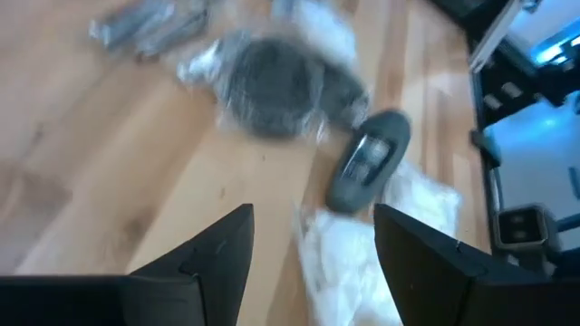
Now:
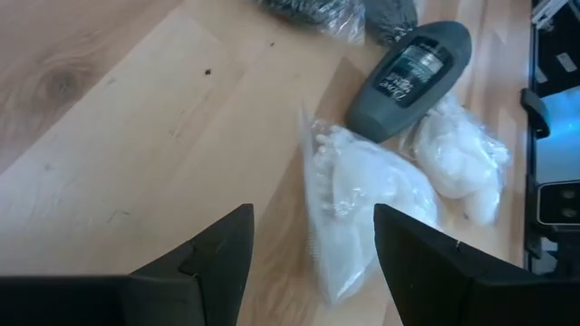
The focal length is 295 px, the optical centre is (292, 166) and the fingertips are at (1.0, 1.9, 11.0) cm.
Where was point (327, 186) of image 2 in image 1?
[317, 259]
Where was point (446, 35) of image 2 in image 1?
[387, 126]
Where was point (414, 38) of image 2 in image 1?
[366, 131]
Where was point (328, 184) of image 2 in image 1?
[318, 257]
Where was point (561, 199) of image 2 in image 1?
[514, 224]
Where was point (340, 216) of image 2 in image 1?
[329, 281]
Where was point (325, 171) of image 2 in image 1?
[315, 247]
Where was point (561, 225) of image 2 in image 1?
[519, 244]
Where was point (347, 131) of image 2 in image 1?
[327, 213]
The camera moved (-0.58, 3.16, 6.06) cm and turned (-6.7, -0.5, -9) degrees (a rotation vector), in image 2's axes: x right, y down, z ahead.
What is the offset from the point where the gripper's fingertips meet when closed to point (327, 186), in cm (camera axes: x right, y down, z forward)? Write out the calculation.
In image 1: (317, 259)
Lens distortion: small
Corrected for the turn = (317, 259) rotated by (6.7, 0.5, 9) degrees = (307, 225)
Disparity in y = 225 − 186 = 39 px
Pixels from centre = 225 − 166 = 59 px
Depth = (focal length × move down − pixels from centre × move ahead) ÷ disparity = (295 × 3.16 − 59 × 6.06) ÷ 39 = (932.2 − 357.54) ÷ 39 = 574.66 ÷ 39 = 14.7 cm
Right of the camera = (x − centre x) × depth ÷ focal length = (327 − 292) × 14.7 ÷ 295 = 1.7 cm
Down from the camera = (y − centre y) × depth ÷ focal length = (186 − 166) × 14.7 ÷ 295 = 1.0 cm
From the fingertips = (right, down, depth) − fingertips = (1.7, 1.0, 14.7) − (1.0, 1.9, 11.0) = (0.7, -0.9, 3.7) cm
Would the fingertips close on that exact spot? no
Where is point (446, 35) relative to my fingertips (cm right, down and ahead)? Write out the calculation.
In image 1: (387, 126)
Lens distortion: small
Corrected for the turn = (387, 126) rotated by (6.7, 0.5, 9) degrees = (400, 106)
Disparity in y = 106 − 35 = 71 px
Pixels from centre = 106 − 166 = -60 px
Depth = (focal length × move down − pixels from centre × move ahead) ÷ disparity = (295 × 3.16 − (-60) × 6.06) ÷ 71 = (932.2 − (-363.6)) ÷ 71 = 1295.8 ÷ 71 = 18.3 cm
Right of the camera ≈ 9.7 cm
Down from the camera ≈ -8.2 cm
From the fingertips = (right, down, depth) − fingertips = (9.7, -8.2, 18.3) − (1.0, 1.9, 11.0) = (8.7, -10.1, 7.3) cm
Would the fingertips close on that exact spot? no
